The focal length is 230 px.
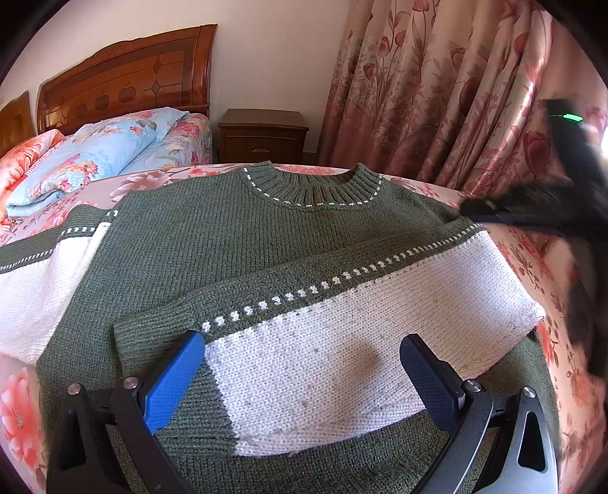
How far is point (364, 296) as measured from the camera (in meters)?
0.142

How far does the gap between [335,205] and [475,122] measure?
1.341 ft

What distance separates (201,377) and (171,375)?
26mm

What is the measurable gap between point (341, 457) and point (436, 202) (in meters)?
0.272

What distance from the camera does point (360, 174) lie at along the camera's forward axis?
23.3 cm

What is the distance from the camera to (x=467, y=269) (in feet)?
0.570

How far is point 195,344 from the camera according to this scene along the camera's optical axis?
9.5 centimetres

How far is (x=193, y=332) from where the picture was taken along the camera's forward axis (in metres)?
0.098

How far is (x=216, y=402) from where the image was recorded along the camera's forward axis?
0.288 feet

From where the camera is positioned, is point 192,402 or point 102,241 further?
point 102,241

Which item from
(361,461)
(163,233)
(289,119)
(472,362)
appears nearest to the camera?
(361,461)

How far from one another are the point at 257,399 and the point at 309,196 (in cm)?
17.2

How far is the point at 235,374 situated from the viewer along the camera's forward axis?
0.327ft

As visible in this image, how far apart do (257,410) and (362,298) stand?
89 mm

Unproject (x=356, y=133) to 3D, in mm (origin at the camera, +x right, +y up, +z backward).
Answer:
(239, 583, -900)

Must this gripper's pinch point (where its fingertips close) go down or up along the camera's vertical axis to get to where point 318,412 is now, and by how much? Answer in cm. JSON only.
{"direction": "down", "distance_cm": 3.4}

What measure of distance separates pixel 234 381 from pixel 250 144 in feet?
3.938

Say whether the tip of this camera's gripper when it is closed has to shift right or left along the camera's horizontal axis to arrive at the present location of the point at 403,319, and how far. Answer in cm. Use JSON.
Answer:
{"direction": "right", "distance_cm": 6.4}

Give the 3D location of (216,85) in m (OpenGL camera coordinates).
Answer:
(-0.517, 1.079, -1.031)

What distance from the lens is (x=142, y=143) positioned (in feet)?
2.076

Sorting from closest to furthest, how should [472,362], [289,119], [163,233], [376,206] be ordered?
[472,362] < [163,233] < [376,206] < [289,119]

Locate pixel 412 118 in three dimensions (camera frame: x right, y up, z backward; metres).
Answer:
(0.315, 0.420, -0.522)

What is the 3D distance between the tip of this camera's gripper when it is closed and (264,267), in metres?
0.047

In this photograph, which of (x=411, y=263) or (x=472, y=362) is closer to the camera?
(x=472, y=362)

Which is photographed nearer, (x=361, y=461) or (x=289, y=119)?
(x=361, y=461)

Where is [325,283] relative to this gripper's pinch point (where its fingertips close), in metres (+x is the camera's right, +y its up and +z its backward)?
(0.014, 0.023, -0.014)

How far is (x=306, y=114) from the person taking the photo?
1264 millimetres
